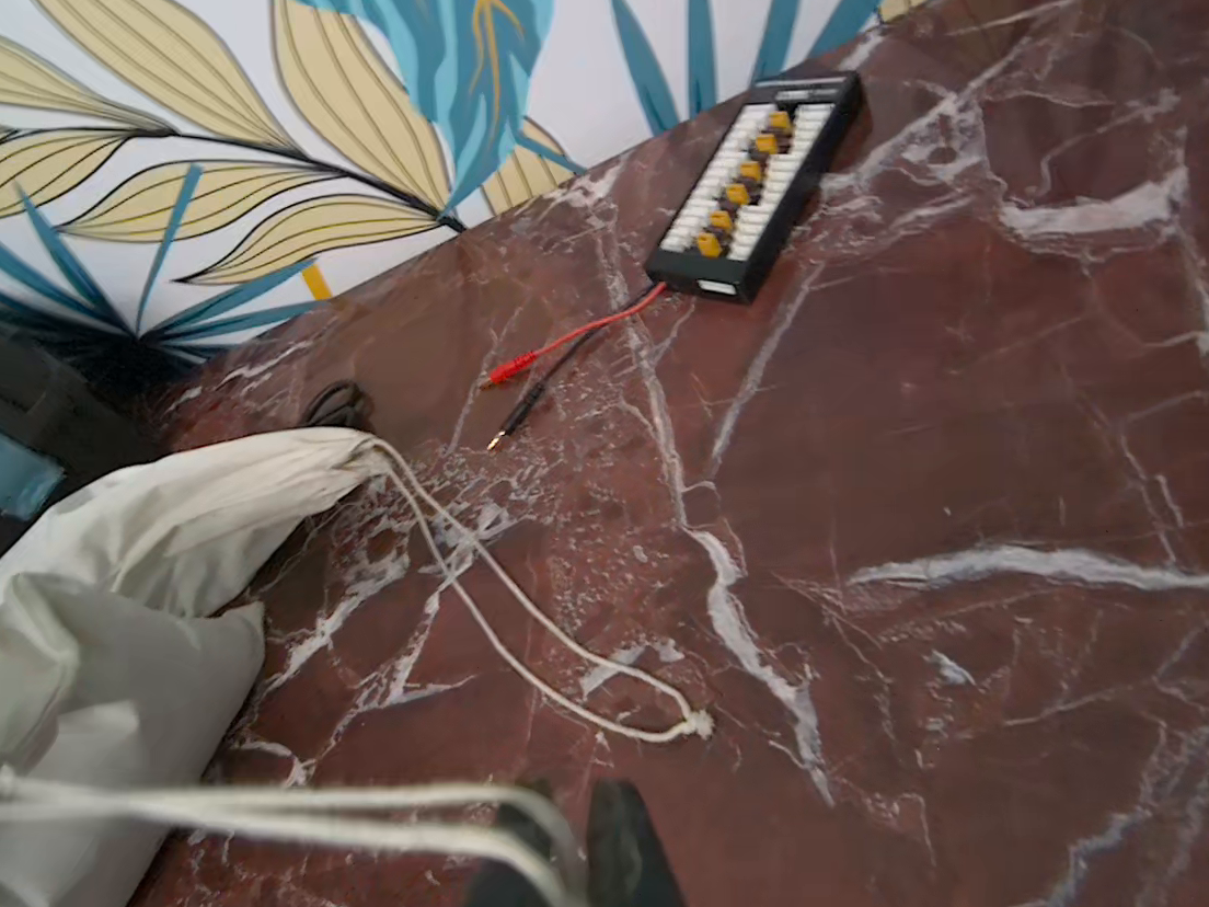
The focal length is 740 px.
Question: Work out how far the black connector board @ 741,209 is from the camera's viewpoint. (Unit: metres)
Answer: The camera is 0.408 metres from the black connector board @ 741,209.

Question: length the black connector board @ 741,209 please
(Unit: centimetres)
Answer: I'd guess 14.8 centimetres.

